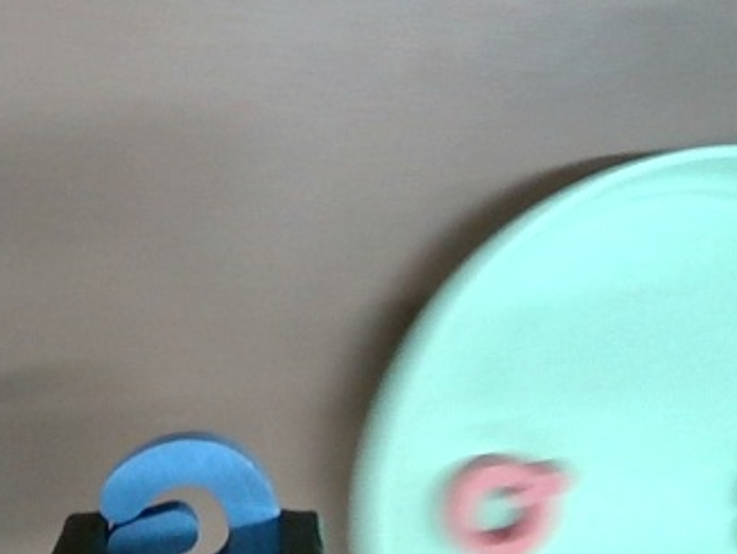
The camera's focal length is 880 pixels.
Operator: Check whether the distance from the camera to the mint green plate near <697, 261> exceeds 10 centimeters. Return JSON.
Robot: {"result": true}
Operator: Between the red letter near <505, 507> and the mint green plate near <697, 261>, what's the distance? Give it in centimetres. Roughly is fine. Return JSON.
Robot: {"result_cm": 9}
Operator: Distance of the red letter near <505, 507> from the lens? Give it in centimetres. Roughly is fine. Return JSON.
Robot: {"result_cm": 27}
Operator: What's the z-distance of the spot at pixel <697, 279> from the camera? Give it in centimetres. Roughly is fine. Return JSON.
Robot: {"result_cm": 27}
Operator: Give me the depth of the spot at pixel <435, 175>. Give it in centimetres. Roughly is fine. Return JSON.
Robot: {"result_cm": 25}
